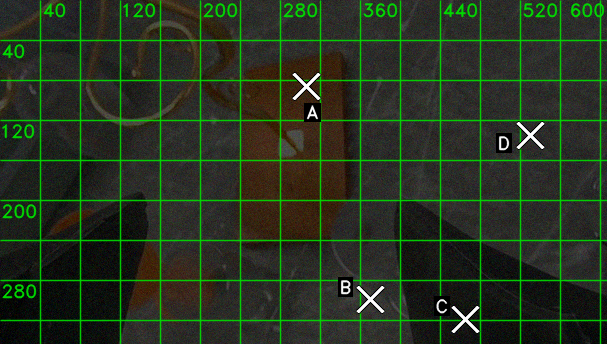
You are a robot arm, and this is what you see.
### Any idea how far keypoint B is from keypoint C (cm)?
39.4 cm

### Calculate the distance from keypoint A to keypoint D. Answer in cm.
23.5 cm

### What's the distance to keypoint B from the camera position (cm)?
47.2 cm

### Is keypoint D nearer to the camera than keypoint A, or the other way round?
Keypoint D

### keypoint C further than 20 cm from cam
No

